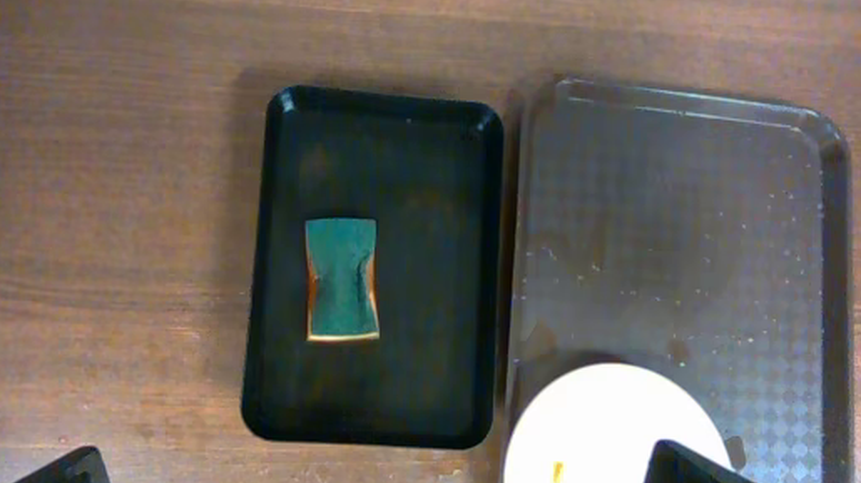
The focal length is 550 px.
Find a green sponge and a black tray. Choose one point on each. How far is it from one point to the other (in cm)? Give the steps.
Green sponge: pixel (340, 238), depth ≈ 42.3 cm
Black tray: pixel (385, 157), depth ≈ 46.2 cm
Offset in the image plane ≈ 8.0 cm
Depth offset = 46.2 - 42.3 = 3.9 cm
Total distance = √(offset in the image plane² + depth offset²) = √(8.0² + 3.9²) = 8.9 cm
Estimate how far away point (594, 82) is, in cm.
48.1
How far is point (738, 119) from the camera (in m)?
0.50
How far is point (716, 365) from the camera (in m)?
0.47
